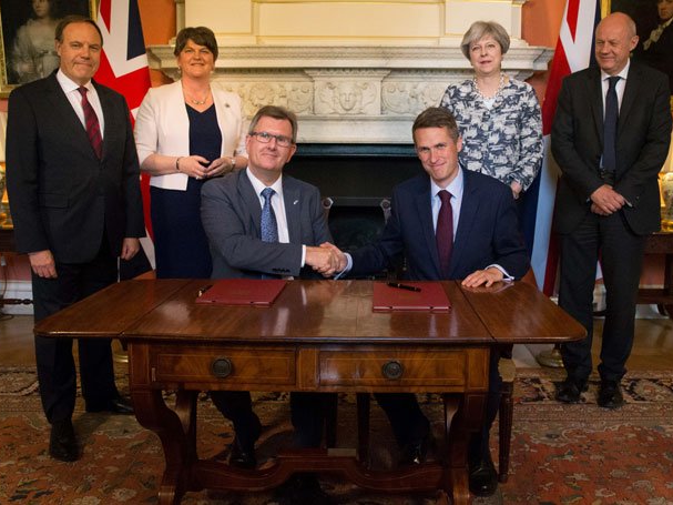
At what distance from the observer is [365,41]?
13.5 feet

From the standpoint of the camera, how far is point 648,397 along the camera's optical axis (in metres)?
3.15

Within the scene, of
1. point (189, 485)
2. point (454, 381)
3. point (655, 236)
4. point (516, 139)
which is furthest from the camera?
point (655, 236)

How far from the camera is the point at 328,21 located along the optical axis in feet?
13.6

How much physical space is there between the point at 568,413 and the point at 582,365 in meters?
0.29

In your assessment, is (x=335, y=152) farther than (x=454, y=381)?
Yes

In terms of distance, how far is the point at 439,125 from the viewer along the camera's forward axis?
2302 mm

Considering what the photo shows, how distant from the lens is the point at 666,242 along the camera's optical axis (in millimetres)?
3815

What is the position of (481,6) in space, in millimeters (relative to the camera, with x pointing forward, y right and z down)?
(4134, 916, -1553)

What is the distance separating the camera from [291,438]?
2715 mm

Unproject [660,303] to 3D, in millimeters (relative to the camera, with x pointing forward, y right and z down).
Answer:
(4190, 2071, 326)

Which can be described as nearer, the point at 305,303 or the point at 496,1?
the point at 305,303

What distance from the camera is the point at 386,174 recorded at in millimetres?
4444

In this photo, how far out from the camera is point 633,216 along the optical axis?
299cm

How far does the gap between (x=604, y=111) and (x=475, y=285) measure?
1.43 metres

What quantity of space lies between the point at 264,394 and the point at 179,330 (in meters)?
1.66

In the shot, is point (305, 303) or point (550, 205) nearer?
point (305, 303)

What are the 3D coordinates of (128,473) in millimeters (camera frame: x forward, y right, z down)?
(2387, -758, 802)

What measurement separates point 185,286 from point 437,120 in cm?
104

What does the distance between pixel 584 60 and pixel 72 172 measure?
2.90 m

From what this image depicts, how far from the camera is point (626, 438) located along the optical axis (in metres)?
2.69

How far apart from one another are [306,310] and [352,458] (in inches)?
21.3

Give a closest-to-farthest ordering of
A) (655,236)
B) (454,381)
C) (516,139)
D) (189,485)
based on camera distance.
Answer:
(454,381) < (189,485) < (516,139) < (655,236)
